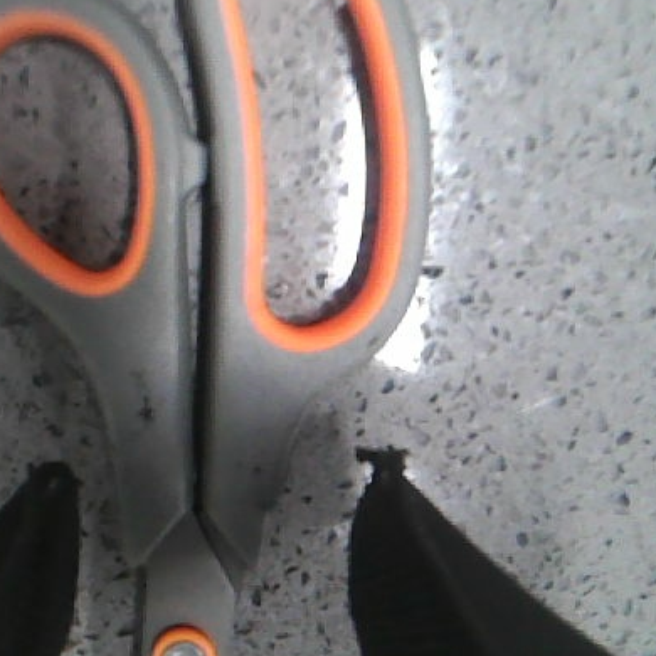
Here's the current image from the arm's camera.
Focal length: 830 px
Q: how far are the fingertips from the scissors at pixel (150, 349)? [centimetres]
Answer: 2.9 centimeters.
